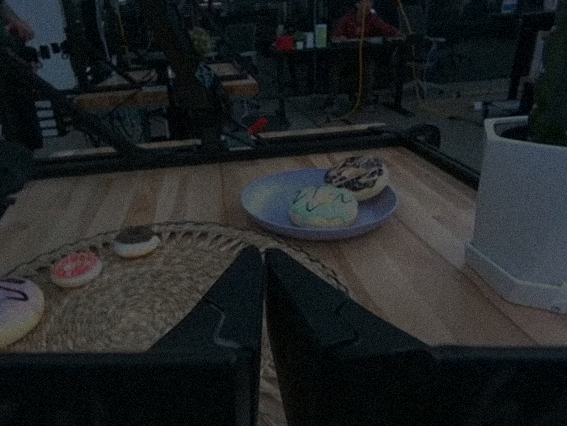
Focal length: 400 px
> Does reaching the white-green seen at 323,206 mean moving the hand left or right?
Right.
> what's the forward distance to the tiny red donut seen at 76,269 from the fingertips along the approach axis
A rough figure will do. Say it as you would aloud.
Twenty-six centimetres.
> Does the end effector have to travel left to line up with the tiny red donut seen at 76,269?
Yes.
